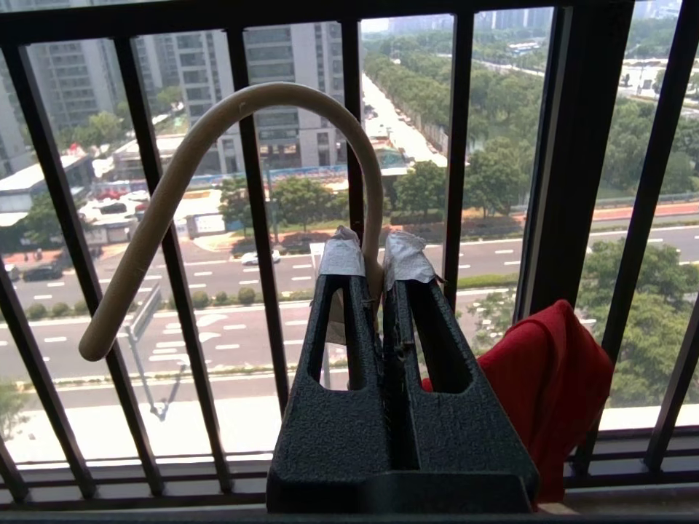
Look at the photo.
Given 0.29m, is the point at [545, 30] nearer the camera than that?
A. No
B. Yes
A.
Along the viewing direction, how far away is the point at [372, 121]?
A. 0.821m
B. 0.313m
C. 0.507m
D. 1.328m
C.
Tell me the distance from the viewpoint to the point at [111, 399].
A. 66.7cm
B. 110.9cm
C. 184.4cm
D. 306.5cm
A.
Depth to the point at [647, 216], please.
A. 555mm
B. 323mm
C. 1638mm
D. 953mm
A.
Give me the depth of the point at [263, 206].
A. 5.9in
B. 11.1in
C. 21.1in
C.
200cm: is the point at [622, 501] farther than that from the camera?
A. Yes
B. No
B.
